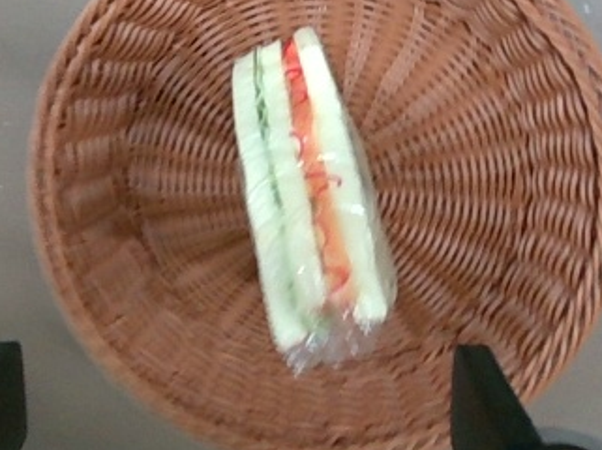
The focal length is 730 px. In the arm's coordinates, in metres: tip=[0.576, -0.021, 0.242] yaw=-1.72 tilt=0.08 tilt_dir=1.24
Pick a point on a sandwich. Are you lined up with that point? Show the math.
Sandwich: pixel (312, 203)
Going straight down, the gripper lands at: (293, 191)
Offset right in the picture ≈ 0.008 m
Offset up in the picture ≈ -0.004 m
Picture right, in the arm's axes = (cos(yaw), sin(yaw)) = (cos(-1.72), sin(-1.72)) = (-0.149, -0.989)
Picture up, in the arm's axes = (-sin(yaw), cos(yaw)) = (0.989, -0.149)
Move = offset right × picture right + offset up × picture up = 0.008 × (-0.149, -0.989) + (-0.004) × (0.989, -0.149) = (-0.005, -0.007) m
Target = tip + move = (0.576, -0.021) + (-0.005, -0.007) = (0.571, -0.028) m
Distance to move = √((-0.005)² + (-0.007)²) = 0.009 m
Lined up (within 0.02 m)? 0.009 < 0.02, so yes
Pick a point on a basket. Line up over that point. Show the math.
Basket: pixel (518, 225)
Going straight down, the gripper lands at: (293, 191)
Offset right in the picture ≈ 0.114 m
Offset up in the picture ≈ -0.039 m
Picture right, in the arm's axes = (cos(yaw), sin(yaw)) = (cos(-1.72), sin(-1.72)) = (-0.149, -0.989)
Picture up, in the arm's axes = (-sin(yaw), cos(yaw)) = (0.989, -0.149)
Move = offset right × picture right + offset up × picture up = 0.114 × (-0.149, -0.989) + (-0.039) × (0.989, -0.149) = (-0.056, -0.107) m
Target = tip + move = (0.576, -0.021) + (-0.056, -0.107) = (0.520, -0.128) m
Distance to move = √((-0.056)² + (-0.107)²) = 0.121 m
Lined up already (within 0.02 m)? 0.121 ≥ 0.02, so no
